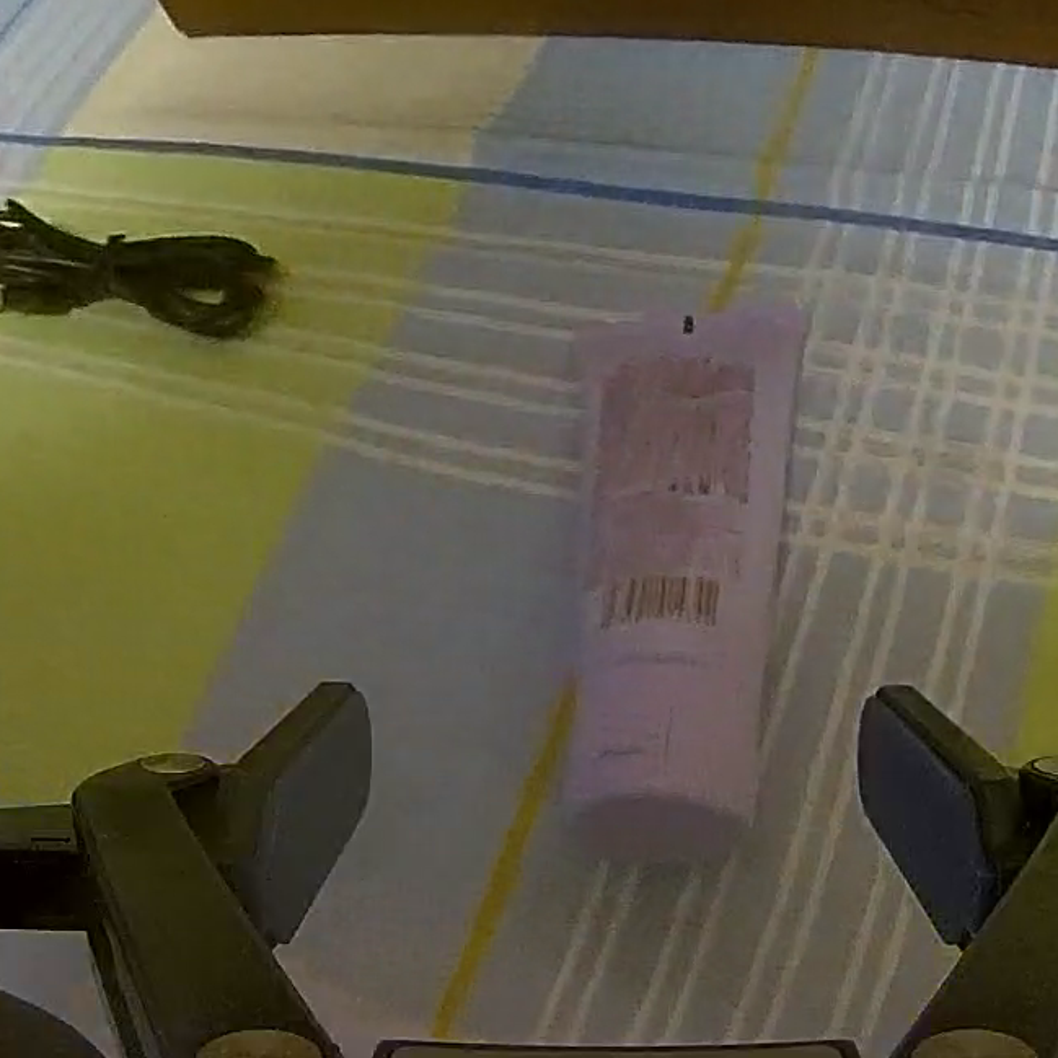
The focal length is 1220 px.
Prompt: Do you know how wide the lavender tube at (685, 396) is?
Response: 3.1 centimeters, roughly.

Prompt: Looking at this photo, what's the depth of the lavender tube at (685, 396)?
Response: Around 22.6 centimeters.

